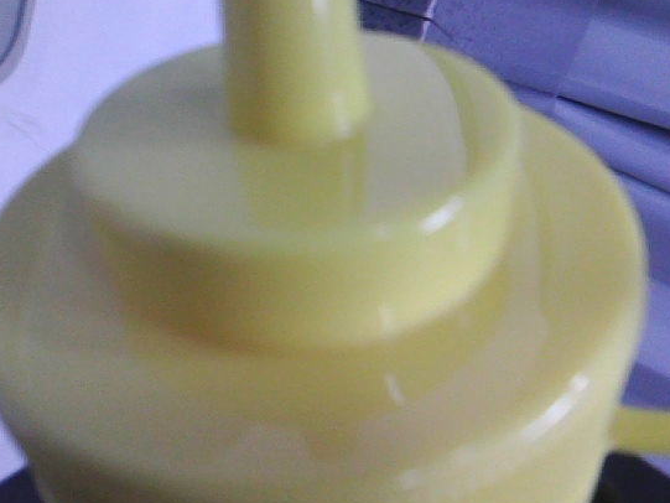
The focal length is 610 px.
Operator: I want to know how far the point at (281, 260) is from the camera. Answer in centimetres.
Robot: 4.4 cm
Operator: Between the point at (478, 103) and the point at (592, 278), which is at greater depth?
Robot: the point at (478, 103)
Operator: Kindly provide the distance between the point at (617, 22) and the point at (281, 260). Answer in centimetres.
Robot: 92.8 cm
